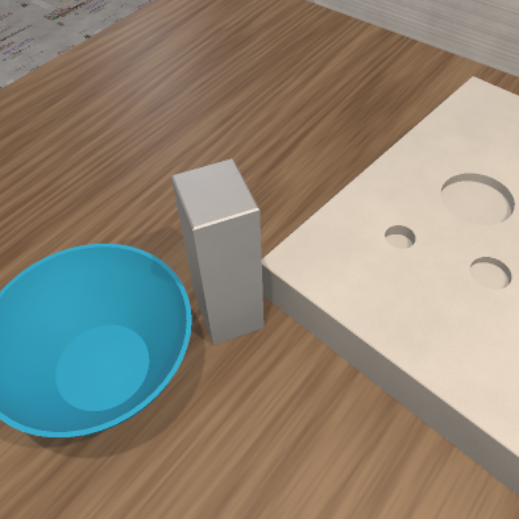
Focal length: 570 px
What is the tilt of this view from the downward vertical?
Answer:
approx. 37°
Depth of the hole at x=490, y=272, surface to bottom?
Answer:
approx. 0.2 inches
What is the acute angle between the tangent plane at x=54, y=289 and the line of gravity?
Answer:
approx. 32°
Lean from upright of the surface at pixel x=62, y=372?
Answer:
approx. 88°
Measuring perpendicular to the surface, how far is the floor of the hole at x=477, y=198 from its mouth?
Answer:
approx. 0.3 inches
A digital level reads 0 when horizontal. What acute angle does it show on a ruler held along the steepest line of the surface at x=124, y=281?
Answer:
approx. 57°
